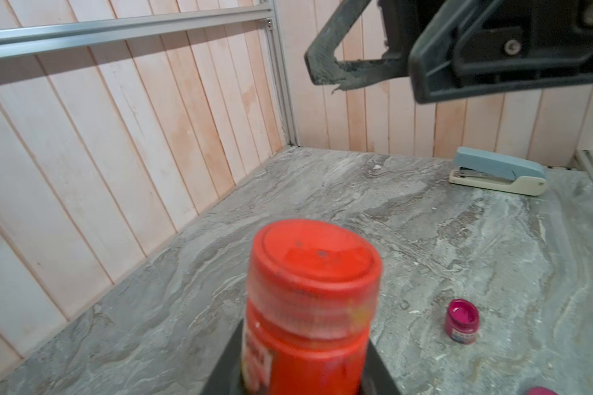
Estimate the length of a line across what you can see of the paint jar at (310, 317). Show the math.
True size ≈ 2.8 cm
Endpoints: (246, 309), (369, 326)
Size in pixels = √((369 − 246)² + (326 − 309)²) = 124 px
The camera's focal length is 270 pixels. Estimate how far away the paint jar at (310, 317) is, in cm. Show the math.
Depth = focal length × true size ÷ size in pixels = 270 × 2.8 ÷ 124 = 6.1 cm
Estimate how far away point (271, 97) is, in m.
0.804
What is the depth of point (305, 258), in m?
0.061
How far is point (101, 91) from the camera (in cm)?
45.1
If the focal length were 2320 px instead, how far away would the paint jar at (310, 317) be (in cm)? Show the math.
Depth = focal length × true size ÷ size in pixels = 2320 × 2.8 ÷ 124 = 52.4 cm
